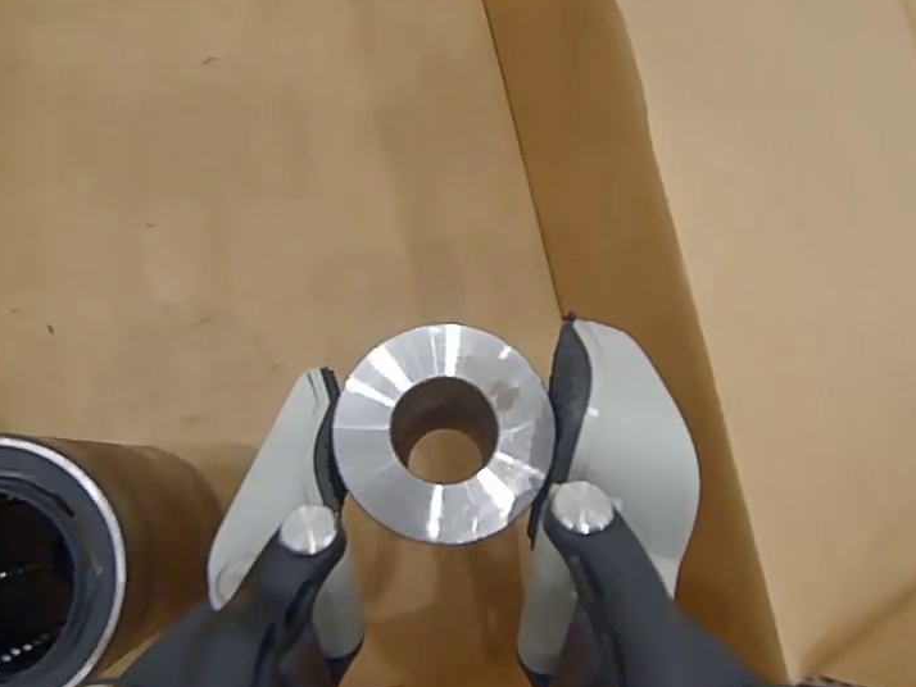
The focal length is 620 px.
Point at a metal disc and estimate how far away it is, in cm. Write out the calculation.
Pixel: (444, 376)
Endpoints: (366, 356), (522, 511)
Apparent span = √((522 − 366)² + (511 − 356)²) = 220 px
True span ≈ 3.9 cm
Distance = focal length × true span ÷ apparent span = 620 × 3.9 ÷ 220 = 11.0 cm
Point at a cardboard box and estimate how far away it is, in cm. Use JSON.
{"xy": [103, 122], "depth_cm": 18.9}
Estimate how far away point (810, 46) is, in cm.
18.5
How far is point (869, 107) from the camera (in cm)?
20.1
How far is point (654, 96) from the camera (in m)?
0.14
